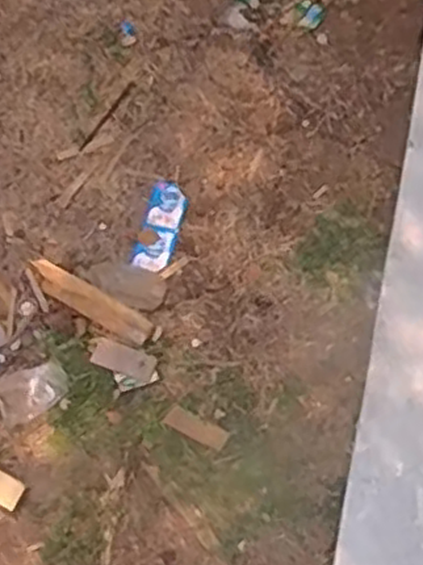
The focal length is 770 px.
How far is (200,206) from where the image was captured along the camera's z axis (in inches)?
63.70

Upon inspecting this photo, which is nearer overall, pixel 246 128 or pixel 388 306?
pixel 388 306

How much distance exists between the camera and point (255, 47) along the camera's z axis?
5.775 ft

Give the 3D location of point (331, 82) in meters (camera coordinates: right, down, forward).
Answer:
(0.257, -0.422, 1.716)

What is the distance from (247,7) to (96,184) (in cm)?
54.0

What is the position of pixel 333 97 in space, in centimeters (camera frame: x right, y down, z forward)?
(25.8, -38.6, 169.9)

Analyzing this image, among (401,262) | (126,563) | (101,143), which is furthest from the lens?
(101,143)

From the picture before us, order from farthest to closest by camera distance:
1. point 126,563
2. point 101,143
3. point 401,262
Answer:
point 101,143, point 401,262, point 126,563

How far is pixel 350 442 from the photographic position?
4.638ft

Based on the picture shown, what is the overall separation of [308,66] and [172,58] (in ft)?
0.96

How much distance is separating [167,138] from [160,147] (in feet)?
0.08

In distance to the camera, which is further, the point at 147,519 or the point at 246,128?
the point at 246,128

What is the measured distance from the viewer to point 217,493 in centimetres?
138.3

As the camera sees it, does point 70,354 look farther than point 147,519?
Yes

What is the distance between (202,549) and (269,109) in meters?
0.93

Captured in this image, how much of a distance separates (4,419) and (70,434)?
0.13 metres

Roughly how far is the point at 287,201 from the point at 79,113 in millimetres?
474

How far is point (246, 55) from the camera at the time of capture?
5.731 feet

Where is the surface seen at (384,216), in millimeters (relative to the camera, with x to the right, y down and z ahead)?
(352, -132, 1598)

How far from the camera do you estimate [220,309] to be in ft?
5.04

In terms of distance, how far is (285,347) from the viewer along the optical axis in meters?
1.51

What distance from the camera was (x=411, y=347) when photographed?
1430mm

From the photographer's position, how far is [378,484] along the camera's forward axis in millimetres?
1356
